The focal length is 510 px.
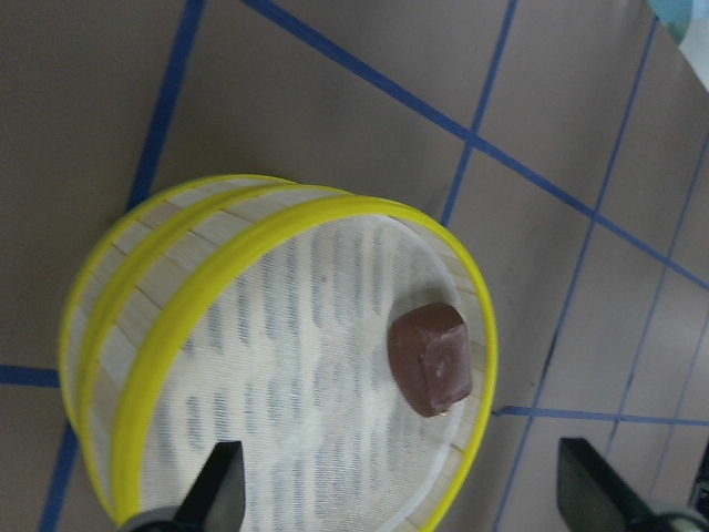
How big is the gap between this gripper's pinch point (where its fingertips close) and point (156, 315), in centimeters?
10.7

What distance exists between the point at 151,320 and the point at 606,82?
0.525 metres

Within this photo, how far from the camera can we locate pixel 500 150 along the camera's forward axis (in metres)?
0.460

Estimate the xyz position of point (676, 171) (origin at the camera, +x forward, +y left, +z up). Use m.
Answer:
(0.680, -0.423, 0.129)

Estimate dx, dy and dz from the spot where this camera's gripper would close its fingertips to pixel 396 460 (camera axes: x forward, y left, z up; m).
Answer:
(0.174, -0.013, -0.068)

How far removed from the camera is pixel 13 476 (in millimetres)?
282

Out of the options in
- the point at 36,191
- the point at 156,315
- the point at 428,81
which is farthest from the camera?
the point at 428,81

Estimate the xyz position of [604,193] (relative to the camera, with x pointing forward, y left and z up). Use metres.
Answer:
(0.584, -0.280, 0.085)

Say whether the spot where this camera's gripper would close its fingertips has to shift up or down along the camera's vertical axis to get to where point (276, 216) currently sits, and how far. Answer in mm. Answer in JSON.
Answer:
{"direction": "up", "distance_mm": 79}

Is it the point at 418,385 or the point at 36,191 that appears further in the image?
the point at 418,385

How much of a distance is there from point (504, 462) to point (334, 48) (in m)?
0.480

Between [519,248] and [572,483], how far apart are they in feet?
1.301

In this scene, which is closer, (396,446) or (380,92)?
(396,446)

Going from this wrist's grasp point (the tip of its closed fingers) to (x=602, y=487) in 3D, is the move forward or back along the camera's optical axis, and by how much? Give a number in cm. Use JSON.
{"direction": "back", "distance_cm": 4.2}

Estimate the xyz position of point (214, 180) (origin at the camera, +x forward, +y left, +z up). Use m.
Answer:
(0.299, 0.083, 0.051)

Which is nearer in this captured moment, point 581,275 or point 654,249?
point 581,275

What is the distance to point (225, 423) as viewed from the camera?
0.254m

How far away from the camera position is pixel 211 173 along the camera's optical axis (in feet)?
1.012

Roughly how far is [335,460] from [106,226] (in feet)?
0.610

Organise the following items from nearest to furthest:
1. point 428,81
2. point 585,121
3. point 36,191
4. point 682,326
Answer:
point 36,191 < point 428,81 < point 585,121 < point 682,326

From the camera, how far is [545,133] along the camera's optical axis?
0.494 metres

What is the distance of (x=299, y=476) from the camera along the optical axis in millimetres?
290

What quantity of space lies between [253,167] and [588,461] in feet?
0.841

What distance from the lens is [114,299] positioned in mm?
225

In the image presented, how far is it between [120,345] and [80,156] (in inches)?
4.57

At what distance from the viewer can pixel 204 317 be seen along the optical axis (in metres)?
0.236

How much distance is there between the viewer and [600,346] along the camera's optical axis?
66.3 centimetres
